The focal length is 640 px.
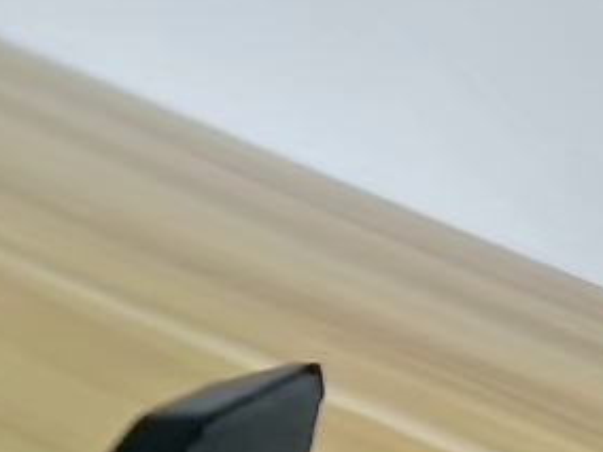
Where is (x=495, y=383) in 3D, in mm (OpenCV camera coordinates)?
(103, 84, 330)

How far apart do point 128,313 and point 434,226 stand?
312mm

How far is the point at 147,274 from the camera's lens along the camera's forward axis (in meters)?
0.347

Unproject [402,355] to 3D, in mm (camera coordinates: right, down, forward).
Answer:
(52, 68, 335)

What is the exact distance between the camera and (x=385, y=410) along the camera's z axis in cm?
28.4

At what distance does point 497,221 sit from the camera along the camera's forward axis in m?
0.548

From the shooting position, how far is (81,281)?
0.324 metres

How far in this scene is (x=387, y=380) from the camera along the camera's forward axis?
30.8 centimetres

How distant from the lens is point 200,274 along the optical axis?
362 millimetres

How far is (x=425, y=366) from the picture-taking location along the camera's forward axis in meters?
0.330

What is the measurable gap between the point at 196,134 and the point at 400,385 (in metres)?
0.343

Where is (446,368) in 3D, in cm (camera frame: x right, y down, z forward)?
(7.6, 7.5, 33.3)

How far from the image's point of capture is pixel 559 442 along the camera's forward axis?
11.35 inches

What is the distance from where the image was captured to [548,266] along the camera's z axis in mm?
542
